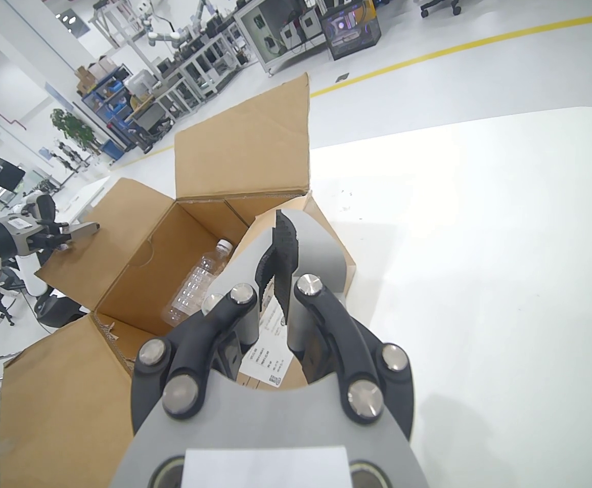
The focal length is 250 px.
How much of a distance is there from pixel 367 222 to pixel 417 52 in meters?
2.236

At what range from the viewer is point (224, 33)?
3.880m

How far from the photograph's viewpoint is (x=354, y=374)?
63mm

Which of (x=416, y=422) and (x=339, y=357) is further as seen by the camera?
(x=416, y=422)

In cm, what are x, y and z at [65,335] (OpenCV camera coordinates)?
(-31.3, 12.6, 30.2)

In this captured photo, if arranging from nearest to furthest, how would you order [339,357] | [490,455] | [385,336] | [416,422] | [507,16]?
1. [339,357]
2. [490,455]
3. [416,422]
4. [385,336]
5. [507,16]

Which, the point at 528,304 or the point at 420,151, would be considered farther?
the point at 420,151

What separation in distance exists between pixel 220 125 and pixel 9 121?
6871 millimetres

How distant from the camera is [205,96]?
4554 mm

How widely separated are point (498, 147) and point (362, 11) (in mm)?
2751

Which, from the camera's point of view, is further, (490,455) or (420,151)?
(420,151)

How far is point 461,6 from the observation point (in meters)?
1.939

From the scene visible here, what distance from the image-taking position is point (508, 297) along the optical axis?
0.849ft

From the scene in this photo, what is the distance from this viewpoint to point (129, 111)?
14.014 ft

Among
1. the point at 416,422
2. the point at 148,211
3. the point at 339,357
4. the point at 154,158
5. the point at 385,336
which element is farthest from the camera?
the point at 154,158

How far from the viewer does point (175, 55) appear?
3939 mm

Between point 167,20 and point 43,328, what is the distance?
5.349 m

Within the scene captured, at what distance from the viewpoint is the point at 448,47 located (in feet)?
5.522

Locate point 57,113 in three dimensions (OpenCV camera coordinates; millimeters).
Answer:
(-4811, -2617, 4184)

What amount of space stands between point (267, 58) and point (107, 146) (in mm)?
3988

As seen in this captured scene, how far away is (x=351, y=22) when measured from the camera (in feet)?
7.345

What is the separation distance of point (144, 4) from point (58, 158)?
3.620 metres

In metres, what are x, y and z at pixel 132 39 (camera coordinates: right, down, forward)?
(-3.076, -3.846, 3.948)
